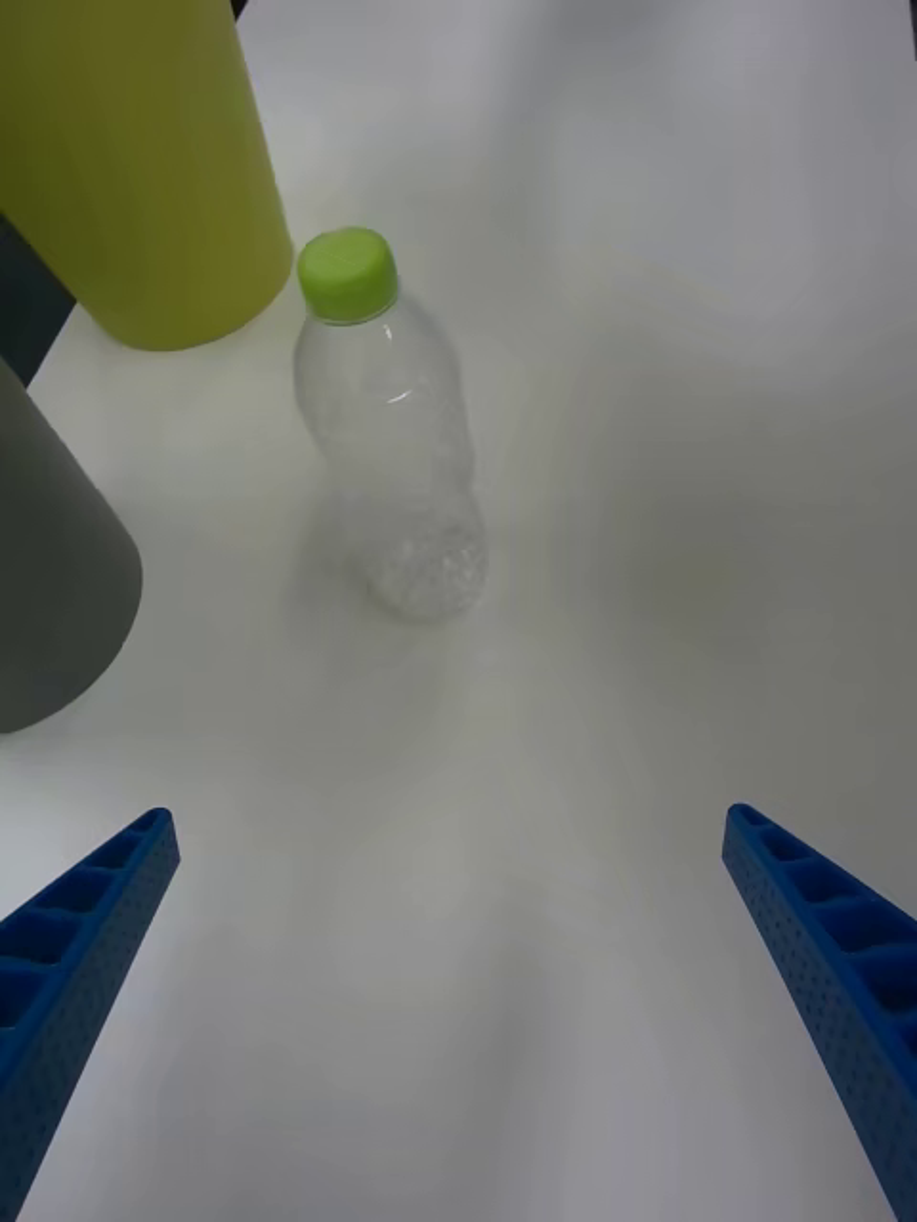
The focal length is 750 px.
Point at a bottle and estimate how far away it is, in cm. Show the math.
Location: (394, 459)
Opposite edges: (319, 446), (463, 401)
Span in the image = √((463 − 319)² + (446 − 401)²) = 151 px
Actual span ≈ 5.9 cm
Distance = focal length × actual span / span in the image = 750 × 5.9 / 151 = 29.3 cm
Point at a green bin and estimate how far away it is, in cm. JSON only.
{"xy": [134, 174], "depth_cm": 41.4}
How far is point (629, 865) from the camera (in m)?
0.342
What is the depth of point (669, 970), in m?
0.321
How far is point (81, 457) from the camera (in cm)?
49.4
